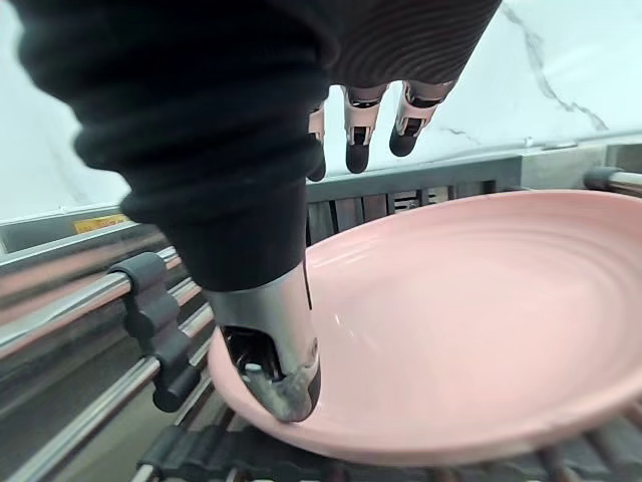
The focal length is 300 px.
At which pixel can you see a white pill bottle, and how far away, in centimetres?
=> not in view
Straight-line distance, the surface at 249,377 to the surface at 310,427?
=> 2.5 cm
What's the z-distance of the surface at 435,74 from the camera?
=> 7.5 cm
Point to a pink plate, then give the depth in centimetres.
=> 483,301, 14.9 cm
